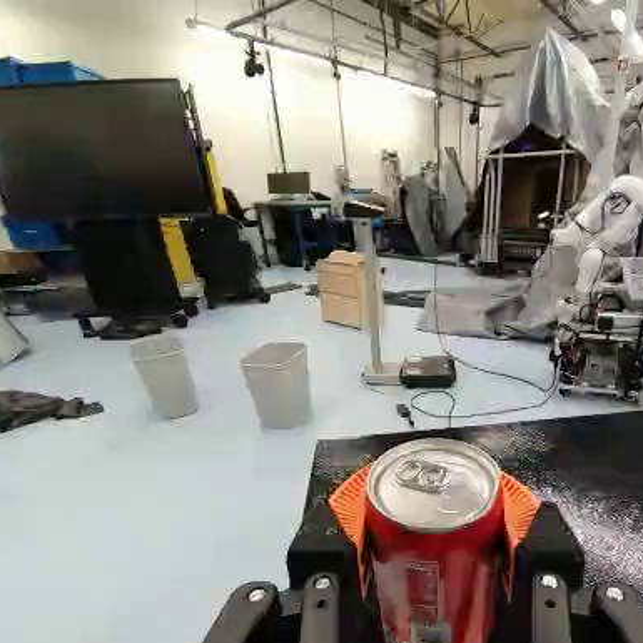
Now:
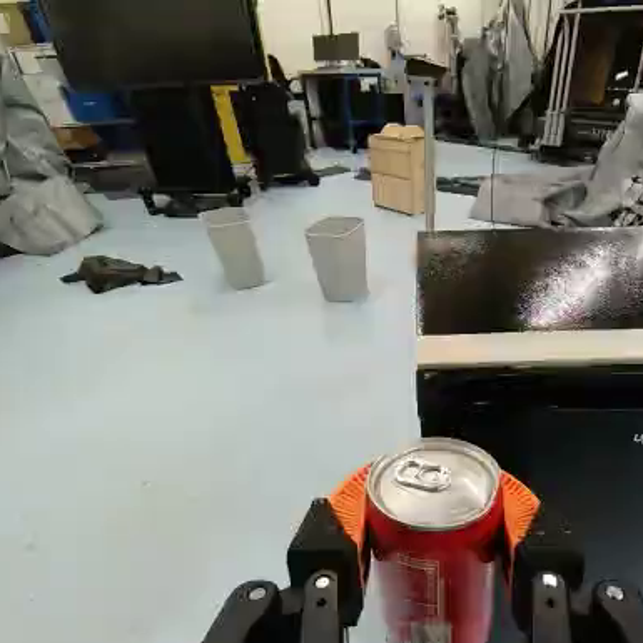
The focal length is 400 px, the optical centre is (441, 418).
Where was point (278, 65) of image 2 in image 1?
[233, 197]
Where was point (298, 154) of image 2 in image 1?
[249, 274]
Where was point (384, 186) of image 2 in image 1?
[333, 303]
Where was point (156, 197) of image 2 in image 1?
[93, 320]
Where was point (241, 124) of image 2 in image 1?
[190, 249]
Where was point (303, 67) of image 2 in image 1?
[258, 198]
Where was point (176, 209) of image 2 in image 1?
[115, 331]
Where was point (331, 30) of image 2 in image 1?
[284, 169]
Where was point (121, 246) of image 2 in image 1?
[44, 373]
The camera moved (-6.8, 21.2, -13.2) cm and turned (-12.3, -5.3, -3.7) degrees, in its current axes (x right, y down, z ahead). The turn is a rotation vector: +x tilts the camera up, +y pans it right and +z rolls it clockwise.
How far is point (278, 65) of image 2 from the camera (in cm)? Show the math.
Same point in image 1: (233, 197)
Lens distortion: too large to triangulate
Depth by eye ~ 536.7 cm
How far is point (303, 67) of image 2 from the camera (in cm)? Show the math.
Same point in image 1: (258, 198)
Lens distortion: too large to triangulate
Depth by eye ~ 578.0 cm
